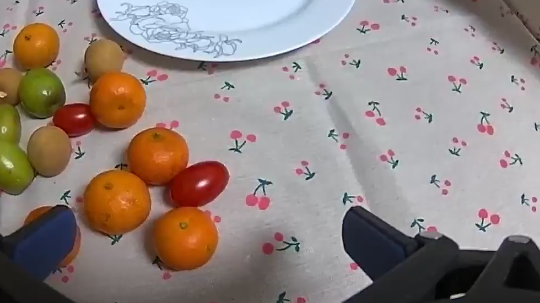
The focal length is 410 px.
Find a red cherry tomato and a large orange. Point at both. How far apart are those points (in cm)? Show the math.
Red cherry tomato: pixel (197, 184), depth ≈ 19.9 cm
Large orange: pixel (185, 233), depth ≈ 17.7 cm
Gap in the image plane ≈ 1.9 cm
Depth gap = 19.9 − 17.7 = 2.2 cm
Distance = √(gap in the image plane² + depth gap²) = √(1.9² + 2.2²) = 2.9 cm
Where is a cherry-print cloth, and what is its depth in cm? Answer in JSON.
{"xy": [463, 104], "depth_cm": 22.8}
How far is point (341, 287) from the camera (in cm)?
17.4
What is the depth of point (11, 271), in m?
0.072
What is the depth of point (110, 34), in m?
0.295
